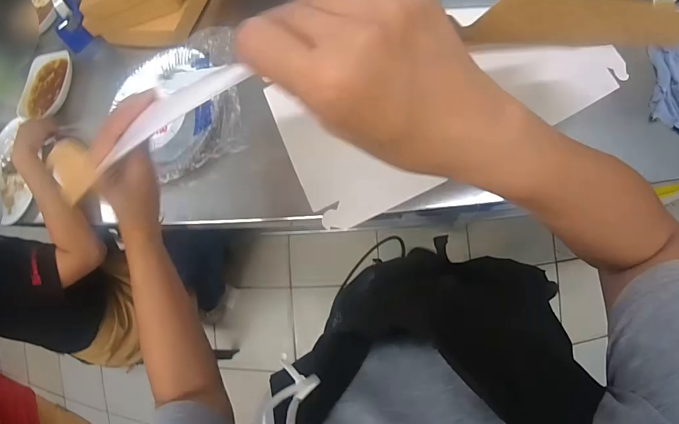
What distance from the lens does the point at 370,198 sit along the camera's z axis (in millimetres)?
520

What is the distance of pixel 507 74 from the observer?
19.99 inches

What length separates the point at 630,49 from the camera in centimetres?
48.3

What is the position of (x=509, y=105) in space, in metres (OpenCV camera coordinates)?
(0.077, -0.047, 0.167)

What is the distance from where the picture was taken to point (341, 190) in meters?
0.53

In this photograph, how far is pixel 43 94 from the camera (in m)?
0.66

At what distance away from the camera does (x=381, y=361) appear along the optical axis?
1.008 ft

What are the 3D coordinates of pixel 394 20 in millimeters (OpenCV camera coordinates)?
(20, -71, 137)

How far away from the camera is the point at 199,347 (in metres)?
0.39

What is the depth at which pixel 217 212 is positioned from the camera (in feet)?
1.81

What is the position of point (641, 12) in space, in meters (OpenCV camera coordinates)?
(0.481, -0.300, 0.450)

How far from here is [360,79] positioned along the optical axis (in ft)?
0.46
